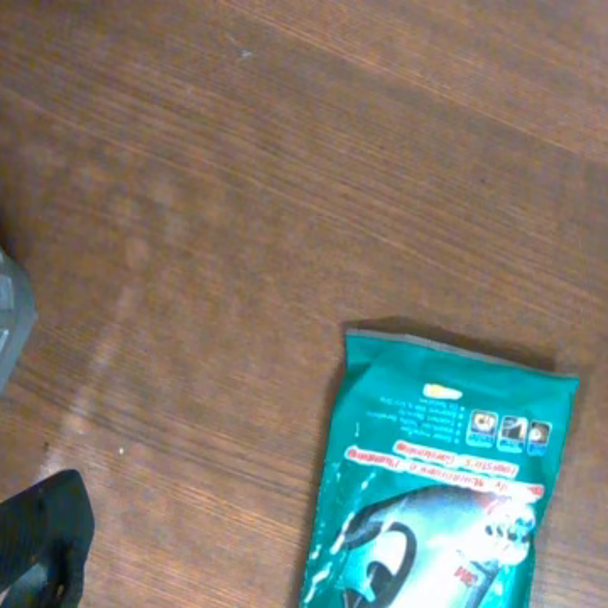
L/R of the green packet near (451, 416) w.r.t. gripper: Right.
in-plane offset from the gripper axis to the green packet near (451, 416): Right: 5.0 centimeters, then down: 12.3 centimeters.
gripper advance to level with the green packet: 18.3 centimeters.
